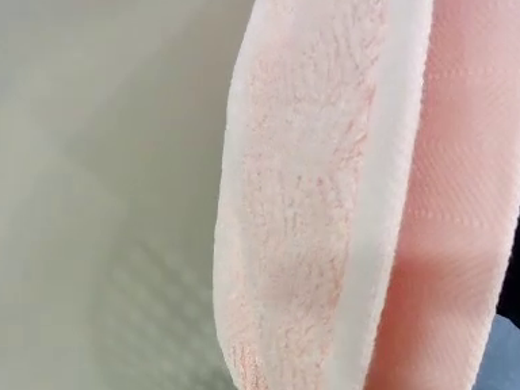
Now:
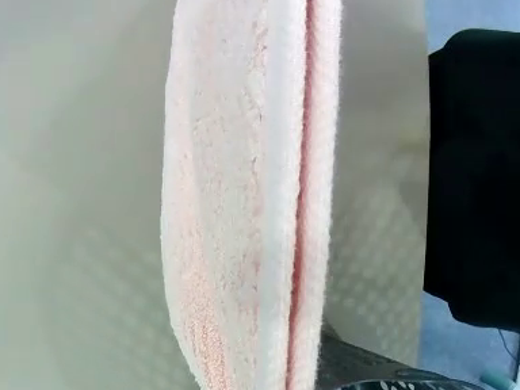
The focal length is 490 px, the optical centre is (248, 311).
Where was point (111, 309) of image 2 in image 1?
[161, 312]
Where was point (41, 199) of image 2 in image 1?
[101, 192]
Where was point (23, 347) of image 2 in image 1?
[65, 340]
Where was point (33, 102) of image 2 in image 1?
[103, 89]
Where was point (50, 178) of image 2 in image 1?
[113, 171]
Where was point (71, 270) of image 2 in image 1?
[124, 268]
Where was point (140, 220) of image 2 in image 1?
[201, 225]
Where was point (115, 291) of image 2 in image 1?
[167, 295]
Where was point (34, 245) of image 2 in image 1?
[88, 238]
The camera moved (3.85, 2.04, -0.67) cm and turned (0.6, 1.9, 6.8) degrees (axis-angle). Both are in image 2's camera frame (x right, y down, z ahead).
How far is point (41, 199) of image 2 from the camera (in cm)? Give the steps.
Same point in image 1: (101, 192)
Lens distortion: too large to triangulate
Estimated depth ≈ 45.6 cm
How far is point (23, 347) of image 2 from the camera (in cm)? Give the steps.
Same point in image 1: (65, 340)
Lens distortion: too large to triangulate
Estimated depth ≈ 48.5 cm
